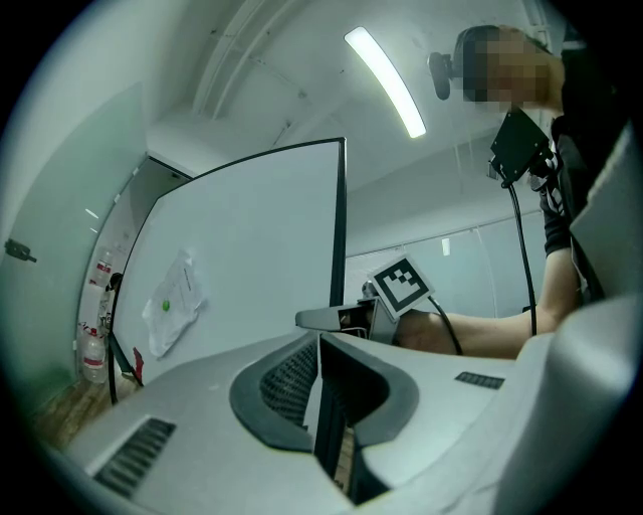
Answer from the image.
The surface at (x=432, y=167) sits deeper in the scene than the surface at (x=400, y=270), by 185.0 cm.
The depth of the surface at (x=454, y=292) is 155.6 cm.
In this image, the depth of the surface at (x=238, y=163) is roughly 45.8 cm.
Along the camera's viewing axis, the surface at (x=238, y=247) is 30.4 cm out.
Of the surface at (x=335, y=120) and the surface at (x=264, y=297), the one farther from the camera is the surface at (x=335, y=120).
The distance of the surface at (x=264, y=297) from the surface at (x=454, y=292) is about 227.9 cm.
